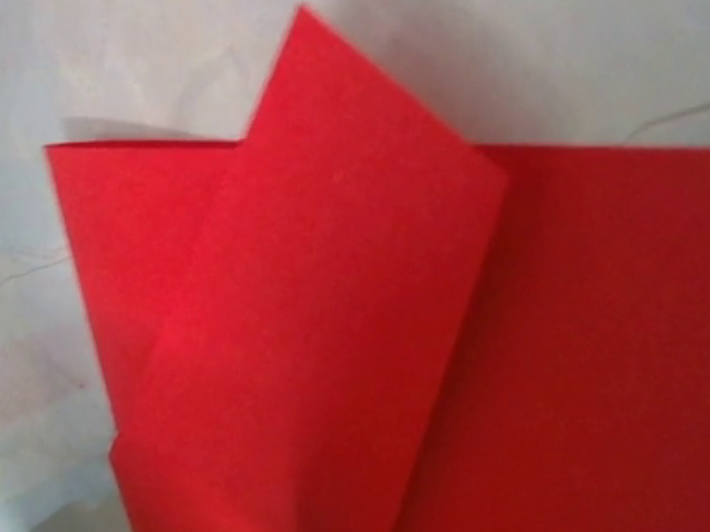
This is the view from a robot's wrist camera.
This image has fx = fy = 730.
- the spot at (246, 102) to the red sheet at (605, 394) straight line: 1.9 inches
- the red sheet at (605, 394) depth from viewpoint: 2.5 inches
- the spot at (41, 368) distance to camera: 5.4 inches
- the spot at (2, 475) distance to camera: 6.7 inches
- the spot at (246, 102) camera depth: 3.2 inches
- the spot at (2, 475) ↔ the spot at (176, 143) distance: 4.9 inches
